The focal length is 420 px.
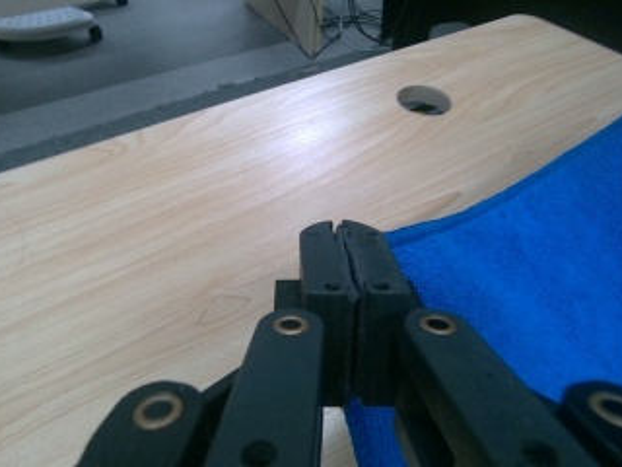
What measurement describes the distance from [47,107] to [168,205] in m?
1.315

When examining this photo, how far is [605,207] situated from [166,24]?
1868 mm

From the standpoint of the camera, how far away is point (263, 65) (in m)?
1.544

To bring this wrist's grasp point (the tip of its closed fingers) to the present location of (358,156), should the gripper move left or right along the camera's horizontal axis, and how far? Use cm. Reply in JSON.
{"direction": "right", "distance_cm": 3.2}

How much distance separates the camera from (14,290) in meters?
0.236

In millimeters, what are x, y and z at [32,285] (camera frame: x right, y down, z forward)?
(-164, 30, 239)

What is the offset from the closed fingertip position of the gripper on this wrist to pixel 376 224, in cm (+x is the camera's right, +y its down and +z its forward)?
(3.8, -1.3, 17.1)

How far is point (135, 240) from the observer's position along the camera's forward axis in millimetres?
265

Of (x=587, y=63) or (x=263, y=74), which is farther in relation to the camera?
(x=263, y=74)

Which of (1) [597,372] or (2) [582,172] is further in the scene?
(2) [582,172]

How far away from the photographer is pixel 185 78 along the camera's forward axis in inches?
57.00

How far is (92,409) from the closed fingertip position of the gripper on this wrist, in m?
0.158

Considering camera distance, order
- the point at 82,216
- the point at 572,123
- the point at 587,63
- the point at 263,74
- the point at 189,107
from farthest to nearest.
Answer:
the point at 263,74, the point at 189,107, the point at 587,63, the point at 572,123, the point at 82,216

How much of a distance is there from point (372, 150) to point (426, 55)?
17.5 centimetres

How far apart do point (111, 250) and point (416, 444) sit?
0.780ft

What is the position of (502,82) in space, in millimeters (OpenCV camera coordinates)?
(185, -146, 414)

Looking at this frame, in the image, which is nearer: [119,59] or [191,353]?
[191,353]

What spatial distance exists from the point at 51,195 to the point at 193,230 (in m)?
0.107

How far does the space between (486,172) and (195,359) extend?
0.249 m

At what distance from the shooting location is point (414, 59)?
436 mm

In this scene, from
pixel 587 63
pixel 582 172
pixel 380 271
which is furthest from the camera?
pixel 587 63

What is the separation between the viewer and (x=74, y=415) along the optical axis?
19.5cm

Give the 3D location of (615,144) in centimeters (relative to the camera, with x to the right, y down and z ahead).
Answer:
(16.0, -4.7, 22.8)

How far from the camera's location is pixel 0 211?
0.274m

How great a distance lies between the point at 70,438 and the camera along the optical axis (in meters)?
0.188

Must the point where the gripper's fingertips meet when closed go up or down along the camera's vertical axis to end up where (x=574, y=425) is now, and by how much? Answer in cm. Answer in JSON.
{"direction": "down", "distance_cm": 1.8}

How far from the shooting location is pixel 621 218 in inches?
8.68
